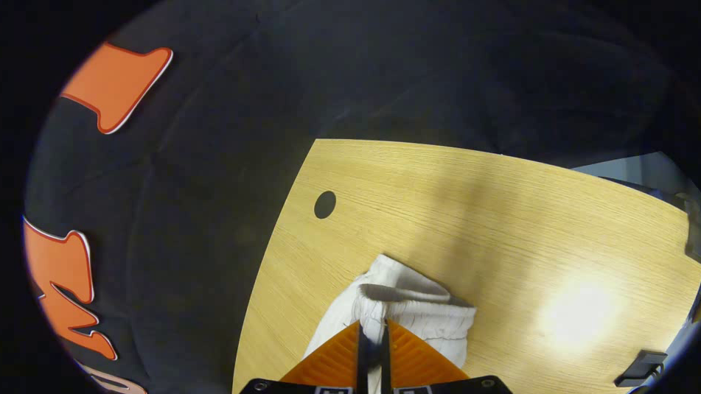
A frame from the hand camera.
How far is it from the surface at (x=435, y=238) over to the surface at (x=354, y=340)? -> Close to 19.3 cm.
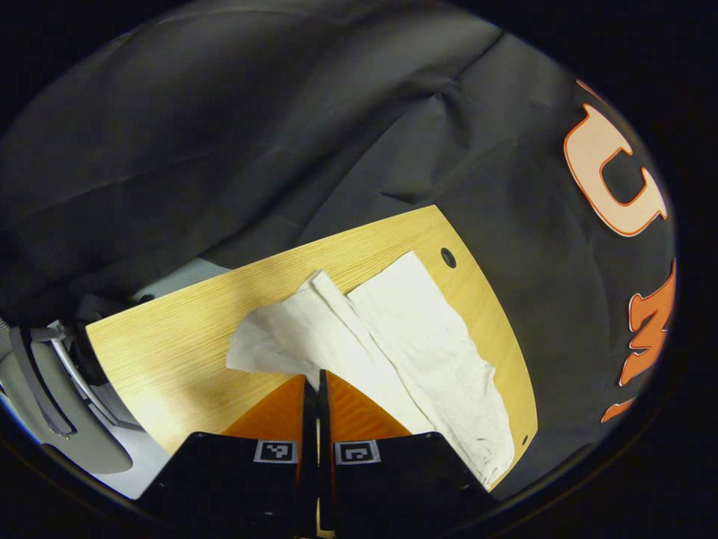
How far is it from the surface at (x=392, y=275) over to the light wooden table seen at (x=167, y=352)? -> Close to 32.8 cm.
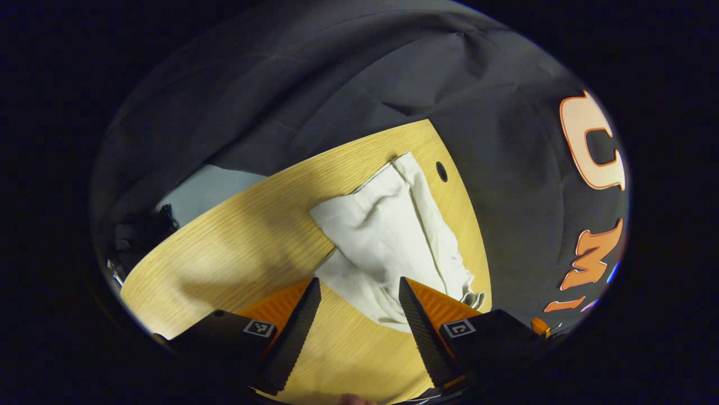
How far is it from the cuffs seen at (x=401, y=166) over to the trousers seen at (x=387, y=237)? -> Close to 11.5 cm.
